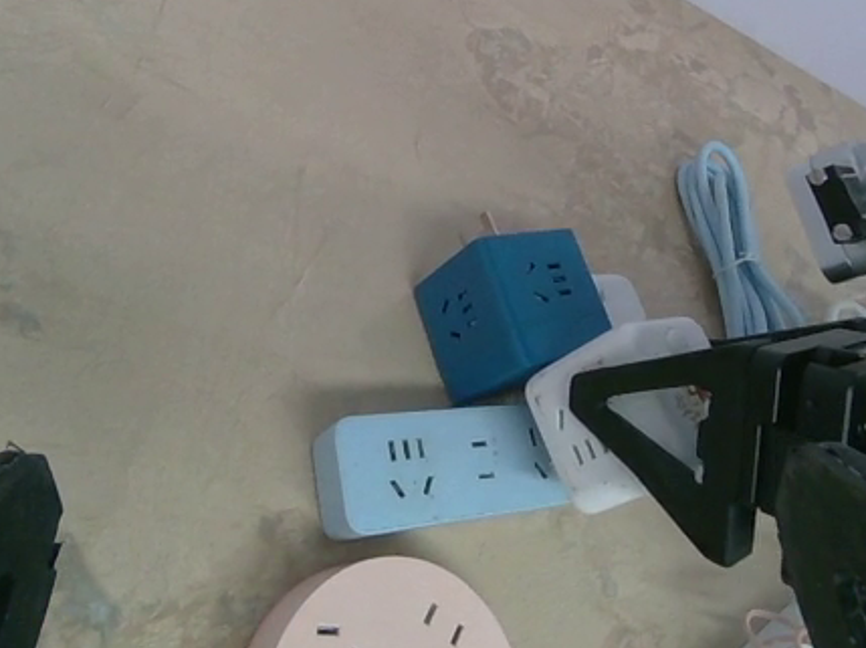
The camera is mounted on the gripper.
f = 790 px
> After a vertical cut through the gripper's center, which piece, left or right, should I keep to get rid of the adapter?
Left.
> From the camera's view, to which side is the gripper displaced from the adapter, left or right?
Left.
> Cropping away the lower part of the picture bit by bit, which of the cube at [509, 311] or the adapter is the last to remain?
The cube.
